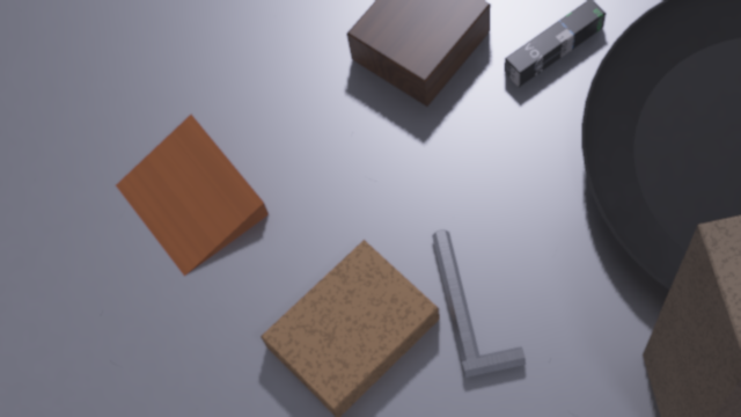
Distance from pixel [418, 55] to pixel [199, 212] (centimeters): 15.2
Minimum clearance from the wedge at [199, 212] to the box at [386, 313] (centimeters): 5.7
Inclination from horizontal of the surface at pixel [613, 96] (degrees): 32
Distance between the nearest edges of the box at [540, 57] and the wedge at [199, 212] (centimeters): 16.1
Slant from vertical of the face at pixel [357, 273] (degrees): 90
